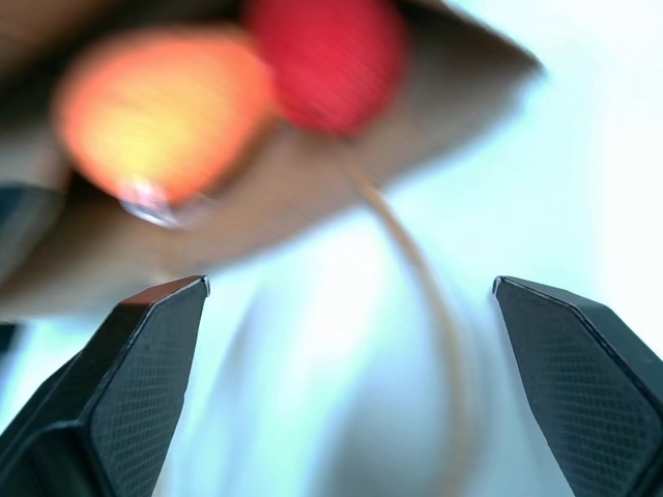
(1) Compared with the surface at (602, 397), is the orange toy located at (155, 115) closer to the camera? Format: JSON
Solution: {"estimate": false}
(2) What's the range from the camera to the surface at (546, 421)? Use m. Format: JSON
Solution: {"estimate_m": 0.077}
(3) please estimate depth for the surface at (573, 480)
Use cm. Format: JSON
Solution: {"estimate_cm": 7.1}
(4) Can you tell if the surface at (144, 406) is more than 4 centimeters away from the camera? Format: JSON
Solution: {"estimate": true}
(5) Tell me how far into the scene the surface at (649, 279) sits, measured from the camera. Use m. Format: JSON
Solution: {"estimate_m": 0.101}
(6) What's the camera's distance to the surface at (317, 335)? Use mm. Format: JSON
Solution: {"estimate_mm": 123}
